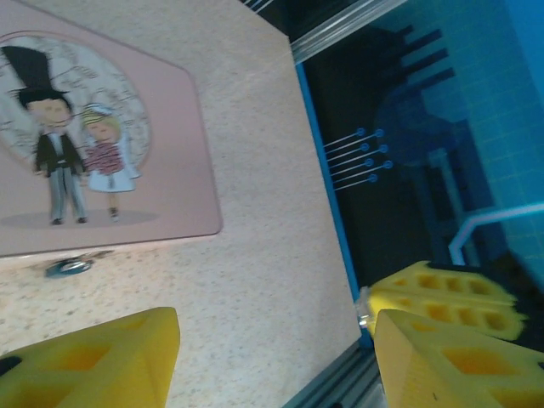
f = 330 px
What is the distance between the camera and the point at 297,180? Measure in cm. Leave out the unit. 64.7
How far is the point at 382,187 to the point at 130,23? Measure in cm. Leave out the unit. 55.9
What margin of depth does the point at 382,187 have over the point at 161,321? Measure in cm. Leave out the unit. 64.4
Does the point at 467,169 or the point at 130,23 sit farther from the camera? point at 467,169
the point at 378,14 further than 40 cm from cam Yes
